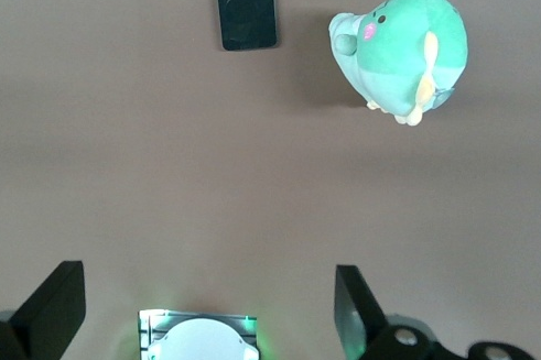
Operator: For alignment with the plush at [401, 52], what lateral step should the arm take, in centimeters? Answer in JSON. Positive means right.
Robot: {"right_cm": 15.7}
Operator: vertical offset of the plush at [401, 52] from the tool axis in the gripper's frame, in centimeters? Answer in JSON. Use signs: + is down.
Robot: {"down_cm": -9.4}
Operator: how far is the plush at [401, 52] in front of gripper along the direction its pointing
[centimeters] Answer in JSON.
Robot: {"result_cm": 23.0}
